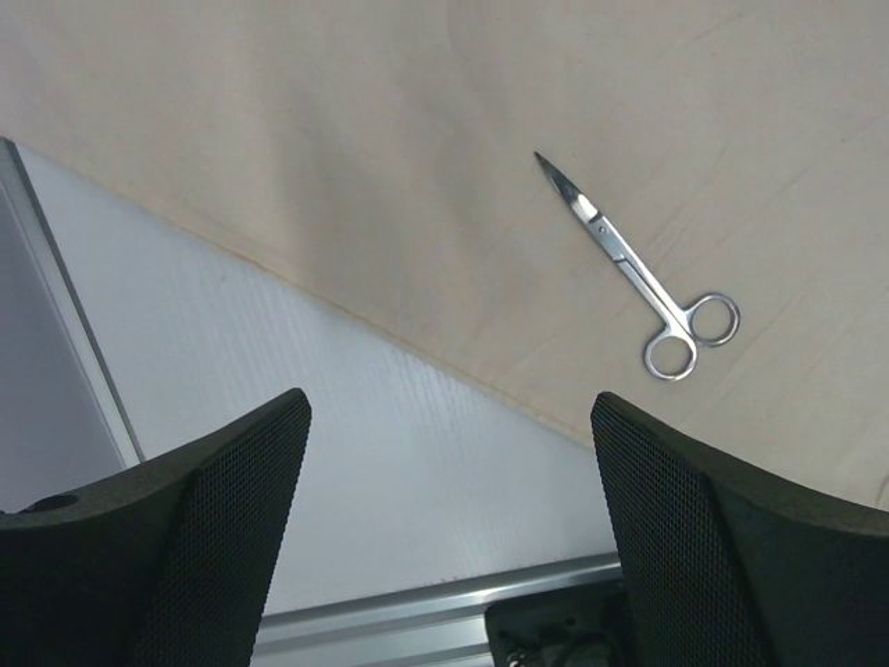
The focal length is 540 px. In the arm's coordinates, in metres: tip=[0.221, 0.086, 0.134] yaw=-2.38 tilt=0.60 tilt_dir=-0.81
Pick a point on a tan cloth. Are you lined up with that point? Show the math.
Tan cloth: pixel (343, 142)
Spot straight below the gripper: (451, 315)
Gap right in the image ≈ -0.048 m
Gap up in the image ≈ 0.080 m
Image right, in the arm's axes = (cos(yaw), sin(yaw)) = (cos(-2.38), sin(-2.38)) = (-0.724, -0.690)
Image up, in the arm's axes = (-sin(yaw), cos(yaw)) = (0.690, -0.724)
Move = gap right × image right + gap up × image up = -0.048 × (-0.724, -0.690) + 0.080 × (0.690, -0.724) = (0.090, -0.025) m
New position = tip + move = (0.221, 0.086) + (0.090, -0.025) = (0.311, 0.061) m
Distance to move = √(0.090² + (-0.025)²) = 0.093 m
Lined up (within 0.02 m)? 0.093 ≥ 0.02, so no
